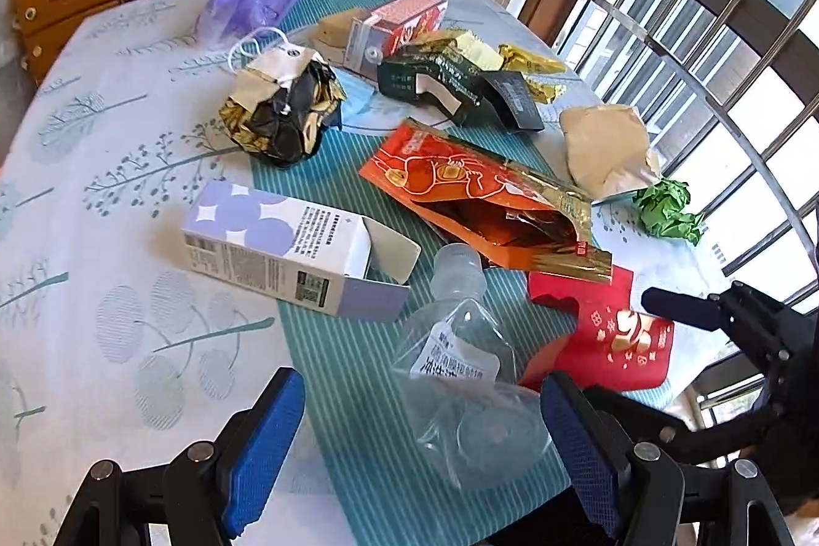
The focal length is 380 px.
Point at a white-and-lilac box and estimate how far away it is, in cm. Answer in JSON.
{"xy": [294, 250], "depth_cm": 16.4}
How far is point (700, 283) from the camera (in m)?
0.30
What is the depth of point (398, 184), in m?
0.21
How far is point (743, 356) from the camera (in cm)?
55.5
